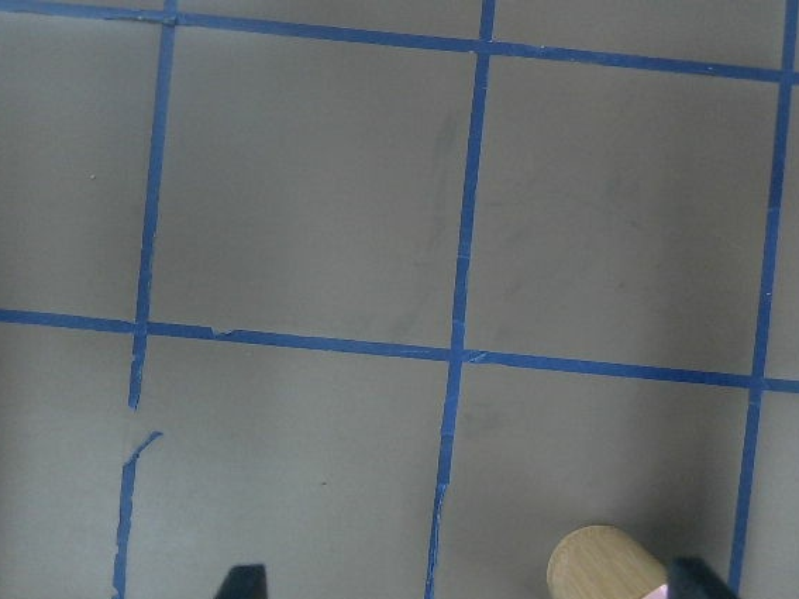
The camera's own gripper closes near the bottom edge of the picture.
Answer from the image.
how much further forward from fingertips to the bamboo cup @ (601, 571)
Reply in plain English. The gripper's remaining advance to be level with the bamboo cup @ (601, 571) is 26.5 centimetres.
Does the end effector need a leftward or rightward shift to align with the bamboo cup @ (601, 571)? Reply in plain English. Relative to the end effector, the bamboo cup @ (601, 571) falls on the right.
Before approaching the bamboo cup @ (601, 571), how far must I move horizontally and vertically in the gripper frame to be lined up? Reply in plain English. In the tool frame, pointing the fingers straight at the bamboo cup @ (601, 571) calls for a shift of 11.2 centimetres to the right and 12.8 centimetres down.
